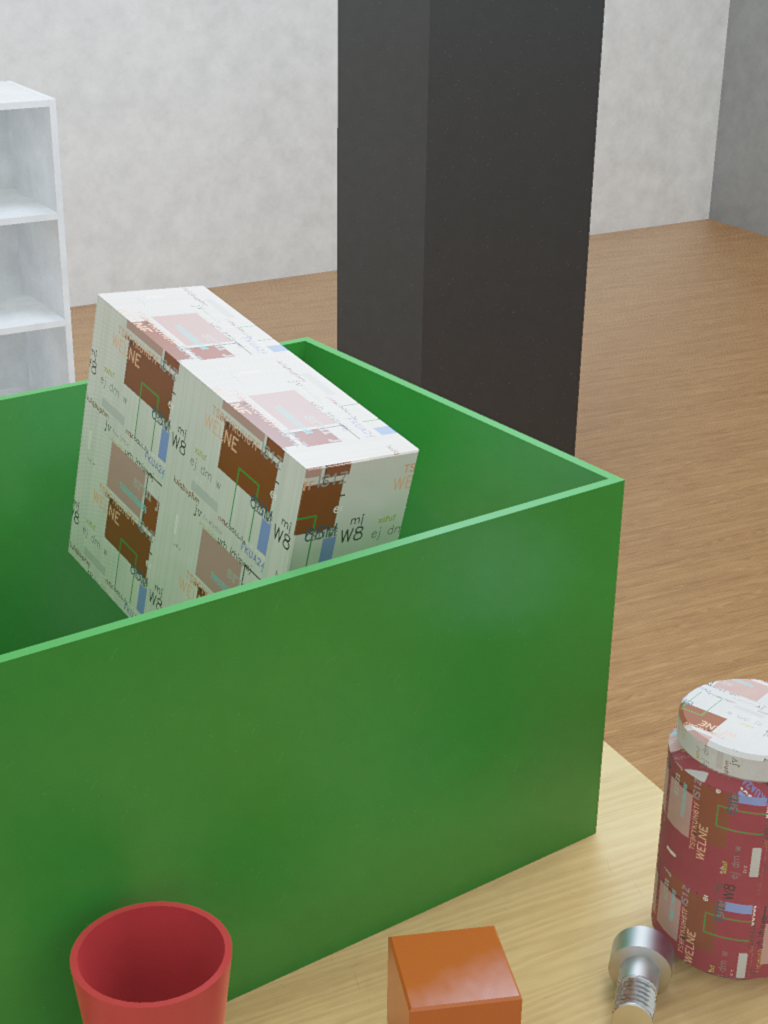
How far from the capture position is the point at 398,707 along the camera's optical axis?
75.8 cm

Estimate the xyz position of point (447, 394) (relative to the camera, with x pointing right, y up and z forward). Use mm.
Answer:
(116, 215, 2825)

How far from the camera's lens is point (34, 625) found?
0.966 metres

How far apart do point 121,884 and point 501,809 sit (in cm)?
22.9

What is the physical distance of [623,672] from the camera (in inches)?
100.28

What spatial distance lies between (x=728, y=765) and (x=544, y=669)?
0.121 meters

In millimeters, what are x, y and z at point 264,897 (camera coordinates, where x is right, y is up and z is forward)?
(-58, -187, 747)

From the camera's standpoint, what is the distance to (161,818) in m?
0.692

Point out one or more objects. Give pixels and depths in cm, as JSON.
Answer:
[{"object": "bolt", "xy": [639, 973], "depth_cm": 74.2}]

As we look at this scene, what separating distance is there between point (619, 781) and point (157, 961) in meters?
0.350

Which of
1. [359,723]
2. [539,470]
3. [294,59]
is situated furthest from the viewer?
[294,59]

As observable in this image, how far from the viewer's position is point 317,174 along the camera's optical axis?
4.743 metres

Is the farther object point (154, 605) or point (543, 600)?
point (154, 605)

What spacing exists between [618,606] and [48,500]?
1.937 m

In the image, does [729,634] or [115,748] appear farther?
[729,634]

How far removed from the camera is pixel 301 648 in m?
0.708

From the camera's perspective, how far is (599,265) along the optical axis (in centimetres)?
499.6

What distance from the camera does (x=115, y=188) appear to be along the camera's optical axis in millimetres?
4421
